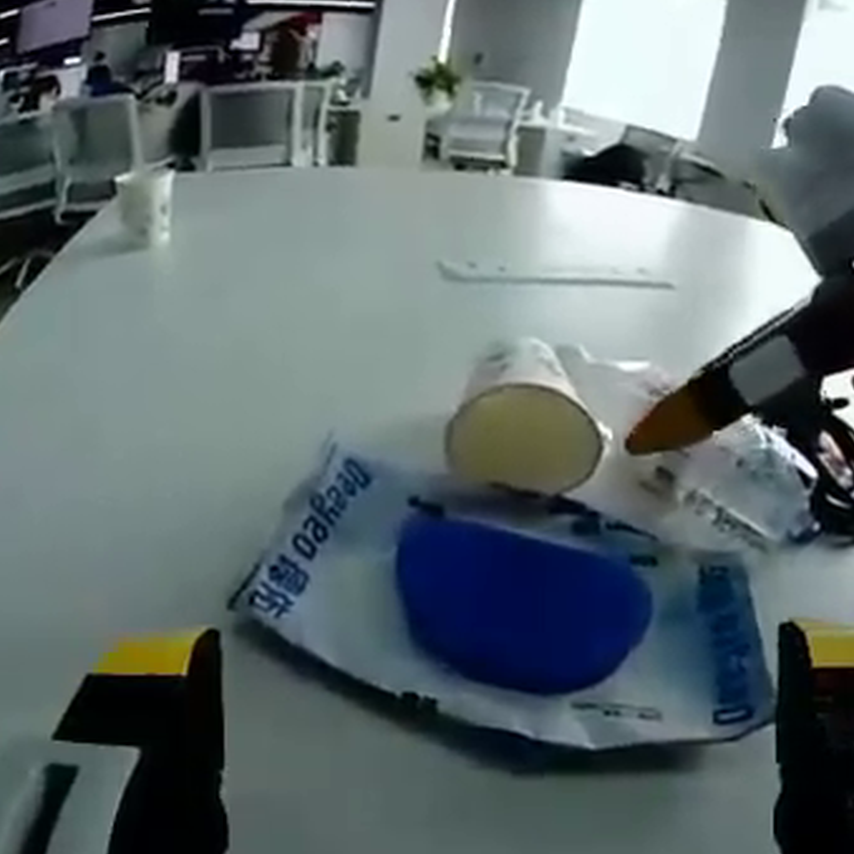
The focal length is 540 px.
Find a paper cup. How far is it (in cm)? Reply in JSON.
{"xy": [522, 429], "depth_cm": 24.7}
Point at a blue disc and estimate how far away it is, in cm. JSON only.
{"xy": [527, 615], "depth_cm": 19.9}
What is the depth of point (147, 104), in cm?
167.0
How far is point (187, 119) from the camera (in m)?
1.861
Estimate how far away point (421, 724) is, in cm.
16.6
